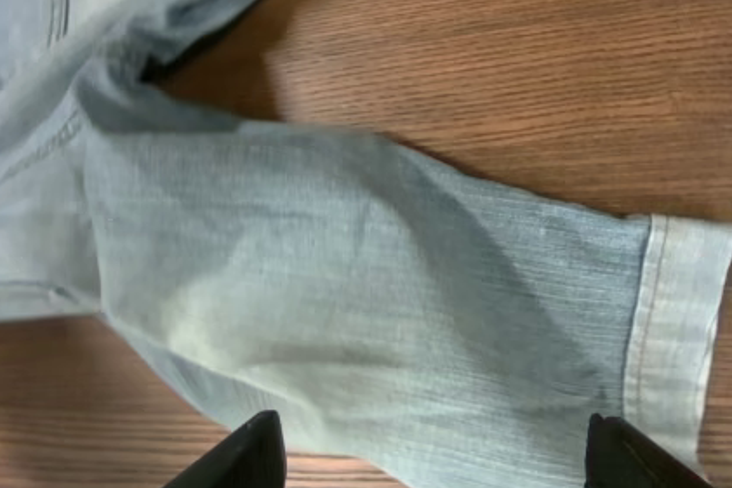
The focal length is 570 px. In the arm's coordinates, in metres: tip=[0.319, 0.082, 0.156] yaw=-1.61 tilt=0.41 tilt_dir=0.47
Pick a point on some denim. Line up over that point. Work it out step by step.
Denim: pixel (339, 285)
Spot straight below the gripper: (524, 287)
Gap right in the image: about -0.087 m
Gap up in the image: about -0.002 m
Image right, in the arm's axes = (cos(yaw), sin(yaw)) = (cos(-1.61), sin(-1.61)) = (-0.039, -0.999)
Image up, in the arm's axes = (-sin(yaw), cos(yaw)) = (0.999, -0.039)
Move = gap right * image right + gap up * image up = -0.087 * (-0.039, -0.999) + (-0.002) * (0.999, -0.039) = (0.001, 0.087) m
Goal = tip + move = (0.319, 0.082) + (0.001, 0.087) = (0.320, 0.169) m
Distance to move = sqrt(0.001^2 + 0.087^2) = 0.087 m
Lined up already (within 0.02 m)? 0.087 >= 0.02, so no
